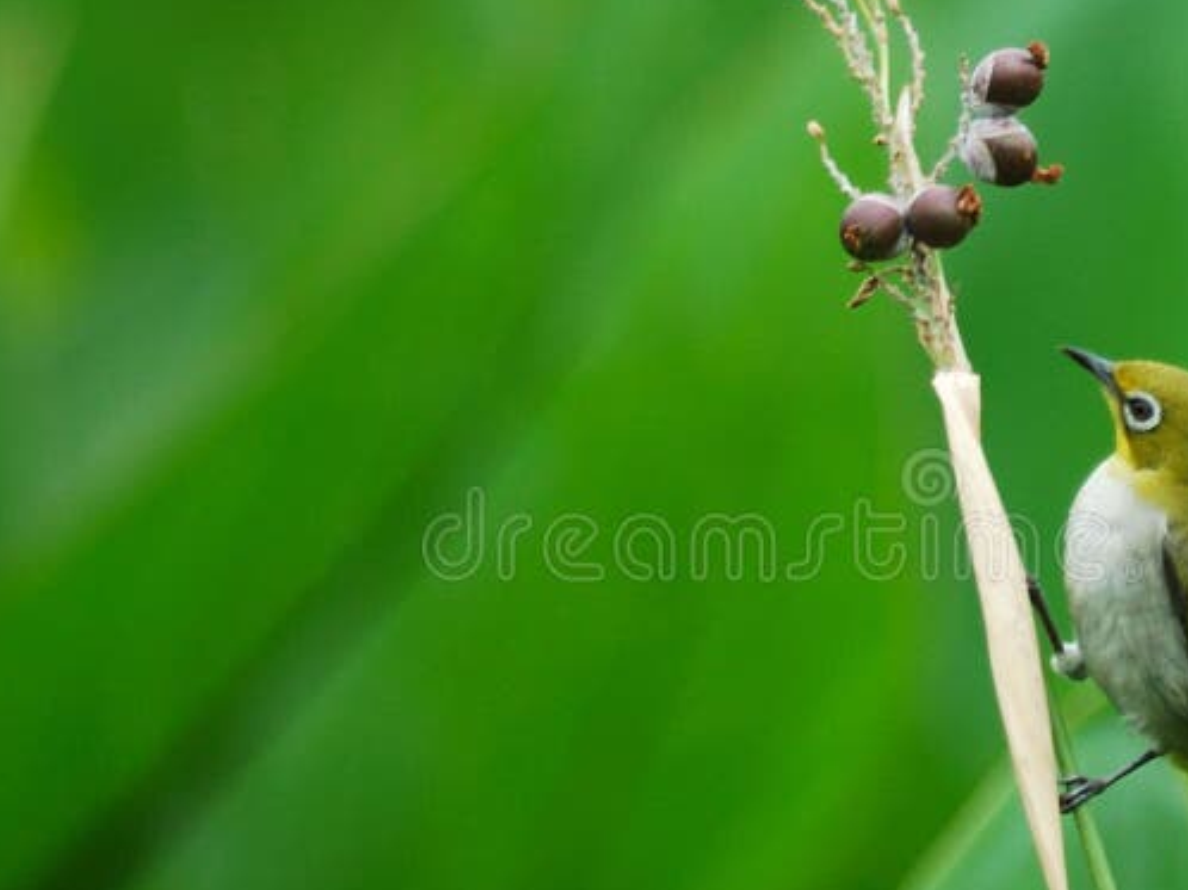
| real distance the fruit cluster at pixel <976, 149> to the dried leaf sheath at pixel <1015, 678> | 9 centimeters |
| the fruit cluster distance from lens | 69 centimeters |
